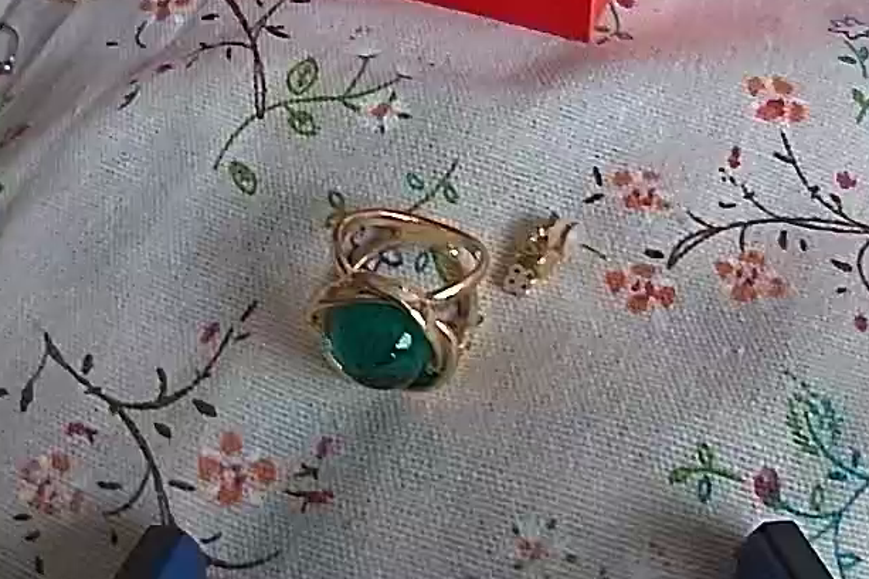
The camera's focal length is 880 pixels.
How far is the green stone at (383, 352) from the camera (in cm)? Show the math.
Actual size ~ 1.5 cm
Opposite edges: (347, 302), (407, 386)
Apparent size = sqrt((407 - 347)**2 + (386 - 302)**2) = 103 px
Depth = focal length * actual size / apparent size = 880 * 1.5 / 103 = 12.8 cm
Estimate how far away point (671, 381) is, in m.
0.129
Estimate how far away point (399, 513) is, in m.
0.120
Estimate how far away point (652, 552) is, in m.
0.118
